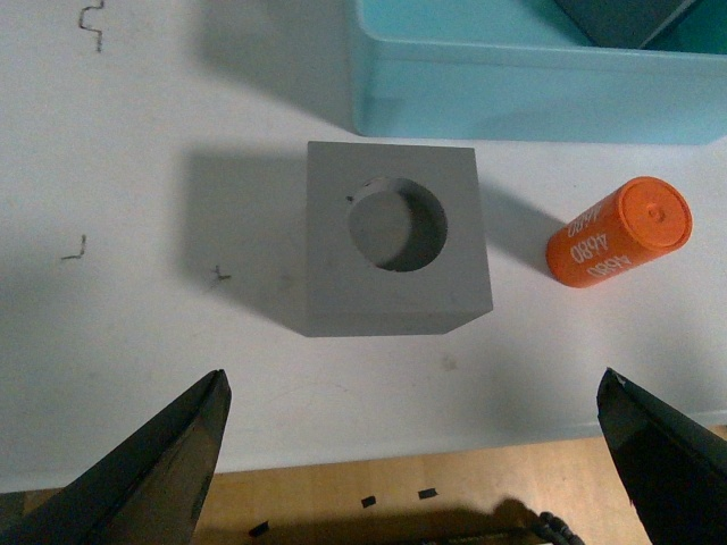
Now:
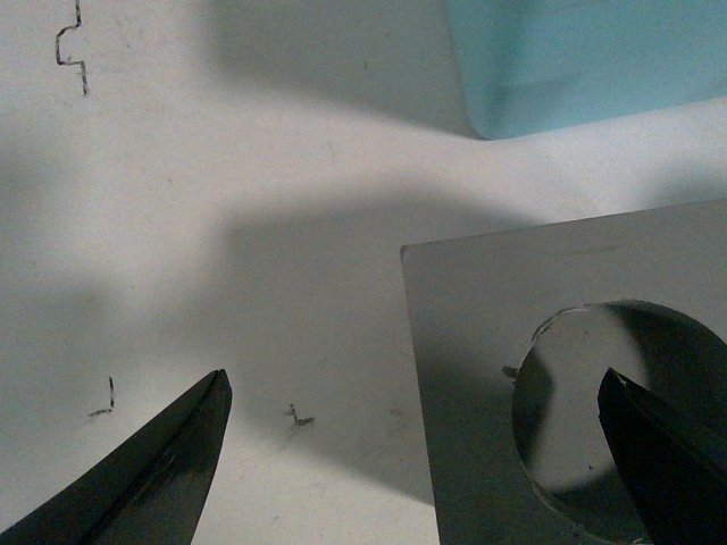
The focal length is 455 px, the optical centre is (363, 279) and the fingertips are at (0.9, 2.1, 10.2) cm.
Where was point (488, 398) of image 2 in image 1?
[338, 207]
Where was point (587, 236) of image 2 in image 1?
[392, 151]
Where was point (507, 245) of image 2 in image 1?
[356, 148]
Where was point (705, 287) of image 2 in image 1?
[436, 179]
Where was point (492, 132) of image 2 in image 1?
[364, 129]
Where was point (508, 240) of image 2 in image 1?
[357, 146]
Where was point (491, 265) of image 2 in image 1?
[347, 154]
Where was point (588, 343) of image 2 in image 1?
[389, 208]
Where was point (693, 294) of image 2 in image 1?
[431, 179]
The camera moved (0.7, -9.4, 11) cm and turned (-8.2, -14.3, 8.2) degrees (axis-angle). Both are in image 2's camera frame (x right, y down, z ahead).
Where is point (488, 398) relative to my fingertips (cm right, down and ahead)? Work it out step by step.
Match in image 1: (338, 207)
Lens distortion: small
With the camera's turn undone = (338, 207) rotated by (8.2, 14.3, -8.2) degrees = (438, 133)
Disparity in y = 133 − 398 = -265 px
Pixels from centre = 133 − 279 = -146 px
Depth = (focal length × move down − pixels from centre × move ahead) / disparity = (455 × (-9.4) − (-146) × 11) / (-265) = (-4277 − (-1606)) / (-265) = -2671 / (-265) = 10.1 cm
Right of the camera = (x − centre x) × depth / focal length = (488 − 363) × 10.1 / 455 = 2.8 cm
Down from the camera = (y − centre y) × depth / focal length = (398 − 279) × 10.1 / 455 = 2.6 cm
Offset = (right, down, depth) − fingertips = (2.8, 2.6, 10.1) − (0.9, 2.1, 10.2) = (1.9, 0.5, -0.1) cm
Between the fingers? yes
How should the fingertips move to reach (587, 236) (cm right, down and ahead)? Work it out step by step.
Match in image 1: (392, 151)
Lens distortion: small
With the camera's turn undone = (392, 151) rotated by (8.2, 14.3, -8.2) degrees = (489, 58)
Disparity in y = 58 − 236 = -178 px
Pixels from centre = 58 − 279 = -221 px
Depth = (focal length × move down − pixels from centre × move ahead) / disparity = (455 × (-9.4) − (-221) × 11) / (-178) = (-4277 − (-2431)) / (-178) = -1846 / (-178) = 10.4 cm
Right of the camera = (x − centre x) × depth / focal length = (587 − 363) × 10.4 / 455 = 5.1 cm
Down from the camera = (y − centre y) × depth / focal length = (236 − 279) × 10.4 / 455 = -1.0 cm
Offset = (right, down, depth) − fingertips = (5.1, -1.0, 10.4) − (0.9, 2.1, 10.2) = (4.2, -3.1, 0.2) cm
Between the fingers? no
